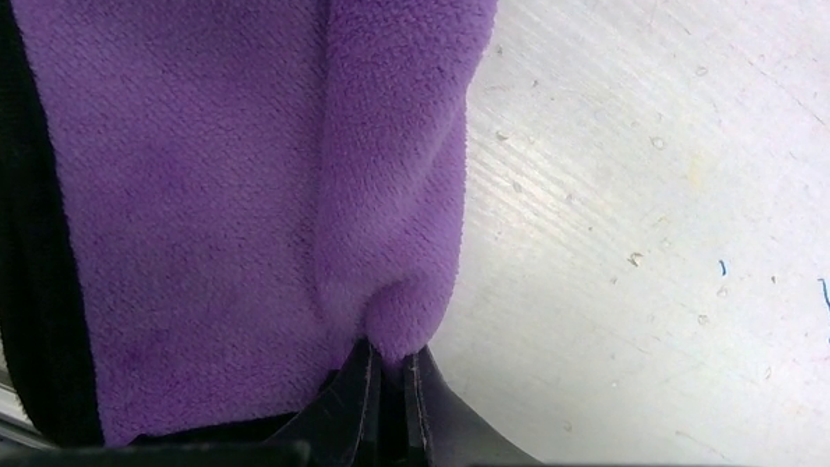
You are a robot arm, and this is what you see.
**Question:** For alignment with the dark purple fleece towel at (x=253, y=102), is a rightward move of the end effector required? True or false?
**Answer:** false

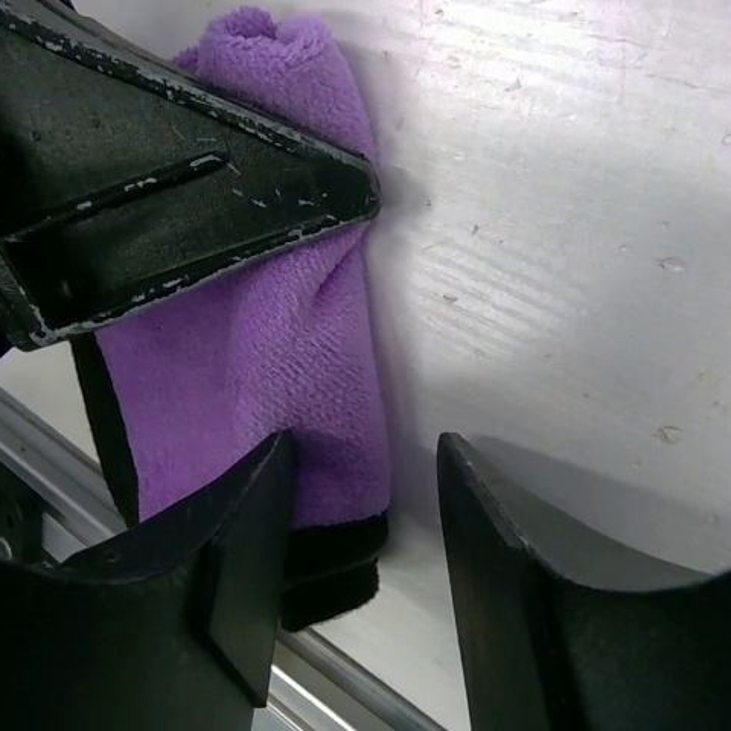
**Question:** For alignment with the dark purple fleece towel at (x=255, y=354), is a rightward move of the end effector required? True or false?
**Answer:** false

